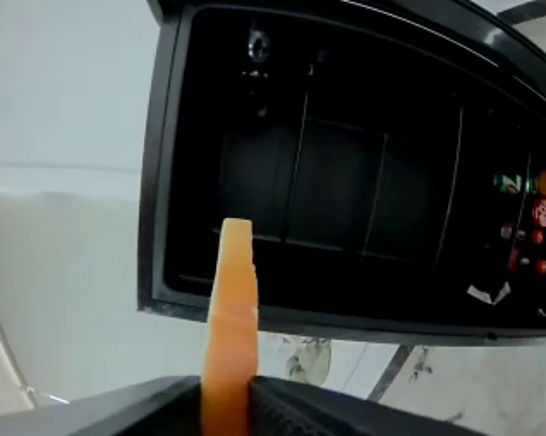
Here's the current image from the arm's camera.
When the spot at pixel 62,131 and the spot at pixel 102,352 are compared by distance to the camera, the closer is the spot at pixel 62,131.
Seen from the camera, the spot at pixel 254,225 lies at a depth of 58 centimetres.
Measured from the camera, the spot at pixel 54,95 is 67 centimetres away.
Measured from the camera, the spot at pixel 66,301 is 109 centimetres away.
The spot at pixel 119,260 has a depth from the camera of 106 centimetres.
